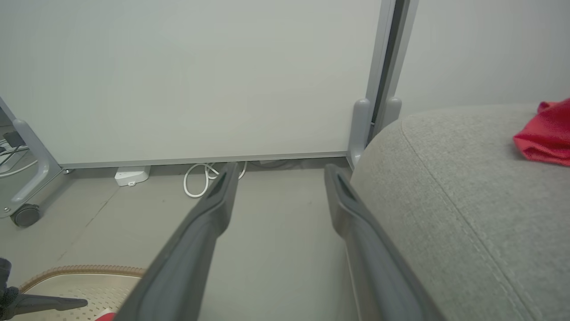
(1) The white adapter at (x=131, y=175) is how far from the camera? Measure in mm. A rough figure will do.
Solution: I'd say 694 mm.
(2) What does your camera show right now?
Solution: Your open gripper is pointing toward a floor with a large white panel on a wheeled frame, a grey upholstered piece of furniture with a red cloth on it, and part of a beige basket.
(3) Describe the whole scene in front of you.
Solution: Your two grey gripper fingers are open over a grey floor, facing a large white panel on a wheeled frame, with a white cable and a small white box lying near its bottom edge. On the right is a light grey upholstered piece of furniture with a red cloth on top. At the lower left, part of a beige perforated basket is visible, with something red inside it and a dark tool-like object beside it.
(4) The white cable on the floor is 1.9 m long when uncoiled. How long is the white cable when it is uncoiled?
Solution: 1.9 m
